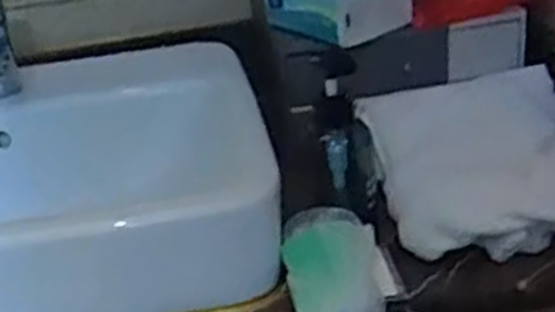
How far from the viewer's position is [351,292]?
26.24 inches

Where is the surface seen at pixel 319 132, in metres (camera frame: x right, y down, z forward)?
(0.035, -0.020, 0.745)

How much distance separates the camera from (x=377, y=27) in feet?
3.02

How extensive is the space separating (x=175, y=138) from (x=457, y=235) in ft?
1.08

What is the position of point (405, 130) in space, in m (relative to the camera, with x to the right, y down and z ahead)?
(0.118, -0.023, 0.823)

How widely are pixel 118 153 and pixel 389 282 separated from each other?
37.4 cm

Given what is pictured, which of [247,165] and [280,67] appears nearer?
[247,165]

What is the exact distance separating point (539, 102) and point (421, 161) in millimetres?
148

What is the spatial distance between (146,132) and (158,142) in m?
0.02

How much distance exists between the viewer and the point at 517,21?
917mm

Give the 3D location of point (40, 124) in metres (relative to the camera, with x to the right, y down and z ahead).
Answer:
(-0.260, -0.035, 0.936)

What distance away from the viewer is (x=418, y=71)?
90.0 cm

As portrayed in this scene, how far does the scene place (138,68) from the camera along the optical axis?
3.171 ft

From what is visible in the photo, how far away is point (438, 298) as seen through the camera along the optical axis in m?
0.69

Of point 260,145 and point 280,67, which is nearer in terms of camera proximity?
point 260,145

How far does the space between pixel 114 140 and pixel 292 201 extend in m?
0.28

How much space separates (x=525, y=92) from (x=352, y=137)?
21.3 cm

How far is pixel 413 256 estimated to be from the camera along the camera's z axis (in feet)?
2.43

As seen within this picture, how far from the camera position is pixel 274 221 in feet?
2.32

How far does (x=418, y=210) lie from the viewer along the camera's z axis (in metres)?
0.75
